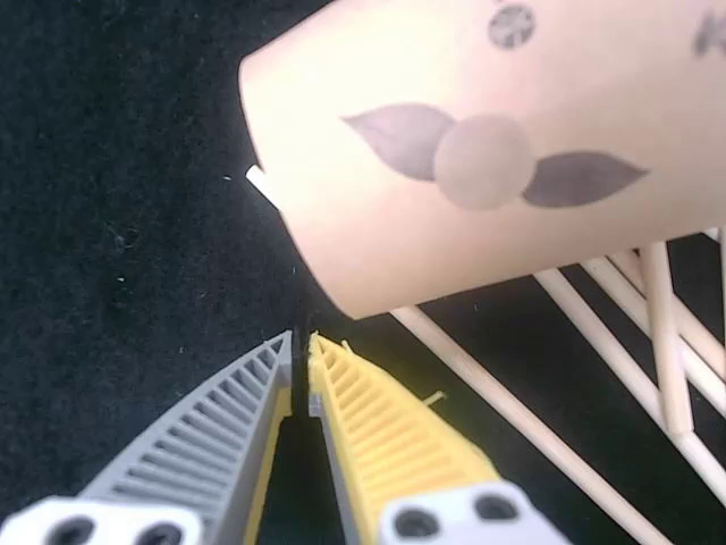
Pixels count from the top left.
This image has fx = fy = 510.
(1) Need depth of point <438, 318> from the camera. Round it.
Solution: 13 cm
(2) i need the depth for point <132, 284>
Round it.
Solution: 13 cm
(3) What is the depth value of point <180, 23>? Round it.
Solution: 13 cm
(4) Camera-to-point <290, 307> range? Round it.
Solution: 13 cm
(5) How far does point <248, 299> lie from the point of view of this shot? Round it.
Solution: 13 cm
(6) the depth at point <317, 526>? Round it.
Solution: 13 cm
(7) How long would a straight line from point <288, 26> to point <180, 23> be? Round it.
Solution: 3 cm
